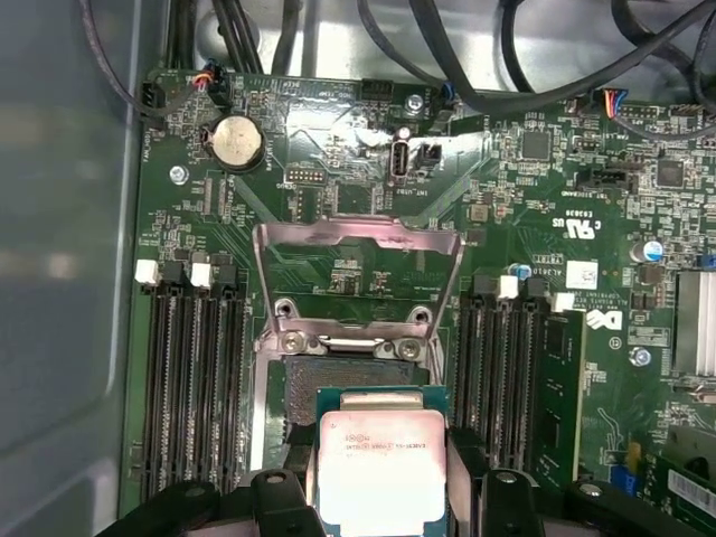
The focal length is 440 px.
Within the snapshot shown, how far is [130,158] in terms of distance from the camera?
7.00 inches

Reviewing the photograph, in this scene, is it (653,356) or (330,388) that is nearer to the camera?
(330,388)

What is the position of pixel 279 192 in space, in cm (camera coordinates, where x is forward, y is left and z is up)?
(18.3, 3.3, 3.3)

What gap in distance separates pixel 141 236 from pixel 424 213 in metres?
0.12

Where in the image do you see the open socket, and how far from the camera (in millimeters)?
(308, 385), 177 millimeters

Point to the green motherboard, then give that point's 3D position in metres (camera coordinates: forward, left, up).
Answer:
(537, 201), at (0.185, -0.076, 0.030)

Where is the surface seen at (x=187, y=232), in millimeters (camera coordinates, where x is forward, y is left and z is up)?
(182, 70, 17)

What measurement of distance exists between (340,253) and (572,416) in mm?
105

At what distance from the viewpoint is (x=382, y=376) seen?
0.18 m

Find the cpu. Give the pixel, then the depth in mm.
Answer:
(380, 463), 140 mm

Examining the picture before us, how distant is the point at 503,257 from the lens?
0.606 ft

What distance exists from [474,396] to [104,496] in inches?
6.12

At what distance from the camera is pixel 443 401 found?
151 millimetres

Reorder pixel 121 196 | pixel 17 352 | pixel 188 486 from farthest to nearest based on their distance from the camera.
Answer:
pixel 121 196, pixel 17 352, pixel 188 486

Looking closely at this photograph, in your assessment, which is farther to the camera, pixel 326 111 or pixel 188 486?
pixel 326 111

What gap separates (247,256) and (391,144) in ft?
0.25

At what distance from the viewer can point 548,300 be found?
0.562 ft

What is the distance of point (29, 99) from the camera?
12.3 centimetres

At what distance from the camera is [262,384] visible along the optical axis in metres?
0.18

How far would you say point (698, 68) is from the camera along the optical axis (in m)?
0.18
